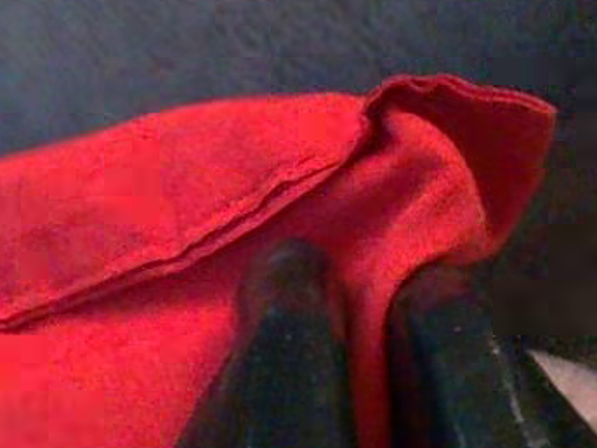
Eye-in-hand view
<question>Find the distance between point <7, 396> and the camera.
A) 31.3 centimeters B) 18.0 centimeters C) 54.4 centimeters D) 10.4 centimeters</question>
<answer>D</answer>
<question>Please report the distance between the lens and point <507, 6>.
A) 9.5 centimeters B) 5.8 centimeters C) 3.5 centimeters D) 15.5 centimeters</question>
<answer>D</answer>
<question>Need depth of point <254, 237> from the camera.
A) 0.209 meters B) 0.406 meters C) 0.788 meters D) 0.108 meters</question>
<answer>D</answer>
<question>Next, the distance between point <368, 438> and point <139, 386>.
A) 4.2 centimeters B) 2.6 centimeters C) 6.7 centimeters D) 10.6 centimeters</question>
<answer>A</answer>
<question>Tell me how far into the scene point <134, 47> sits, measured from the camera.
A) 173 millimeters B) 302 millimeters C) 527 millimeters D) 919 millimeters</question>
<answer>A</answer>
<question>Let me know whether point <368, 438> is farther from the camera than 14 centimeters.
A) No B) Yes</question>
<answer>A</answer>
